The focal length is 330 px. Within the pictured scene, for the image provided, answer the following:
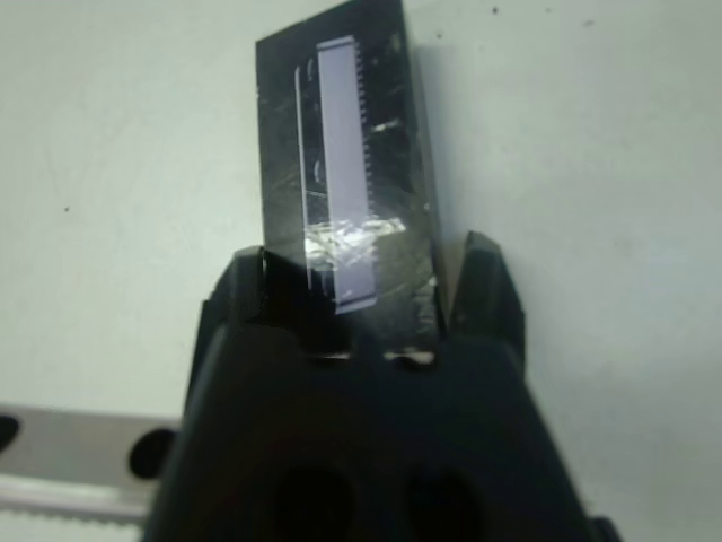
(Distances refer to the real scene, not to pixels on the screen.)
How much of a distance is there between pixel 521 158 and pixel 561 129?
0.046 ft

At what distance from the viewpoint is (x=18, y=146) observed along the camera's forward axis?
0.613 ft

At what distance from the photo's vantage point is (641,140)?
9.5 centimetres

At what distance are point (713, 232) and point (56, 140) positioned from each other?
0.279 metres

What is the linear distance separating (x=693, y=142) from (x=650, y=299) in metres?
0.047

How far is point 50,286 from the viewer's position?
0.167 m

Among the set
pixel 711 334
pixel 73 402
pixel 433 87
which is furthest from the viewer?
pixel 73 402

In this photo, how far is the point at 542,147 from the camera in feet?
0.337

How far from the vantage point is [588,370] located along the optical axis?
0.308ft

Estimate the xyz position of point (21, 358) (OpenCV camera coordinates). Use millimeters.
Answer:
(-164, 44, 167)

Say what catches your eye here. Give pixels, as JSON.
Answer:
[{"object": "lid", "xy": [340, 148]}]

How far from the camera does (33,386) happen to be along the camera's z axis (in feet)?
0.533

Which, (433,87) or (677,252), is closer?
(677,252)

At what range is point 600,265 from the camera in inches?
3.74

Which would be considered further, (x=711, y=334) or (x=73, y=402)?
(x=73, y=402)

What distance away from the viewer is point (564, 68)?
0.103 metres

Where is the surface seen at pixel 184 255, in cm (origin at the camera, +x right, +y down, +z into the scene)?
(-6.8, -0.7, 14.4)

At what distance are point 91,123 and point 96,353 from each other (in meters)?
0.118
